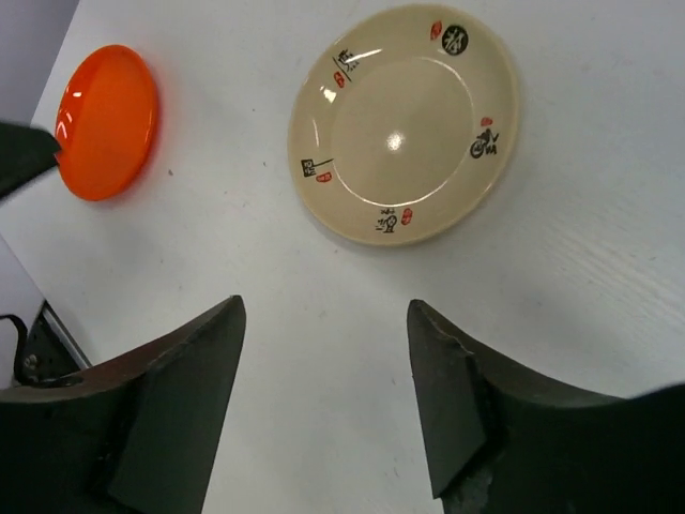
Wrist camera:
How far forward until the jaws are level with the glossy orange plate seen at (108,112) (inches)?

11.6 in

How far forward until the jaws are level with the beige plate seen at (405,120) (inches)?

6.3 in

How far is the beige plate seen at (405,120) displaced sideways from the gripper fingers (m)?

Right by 0.045 m

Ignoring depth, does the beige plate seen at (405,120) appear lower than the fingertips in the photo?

No

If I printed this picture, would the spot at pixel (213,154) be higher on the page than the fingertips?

Yes

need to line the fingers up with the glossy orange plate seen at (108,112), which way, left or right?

Left

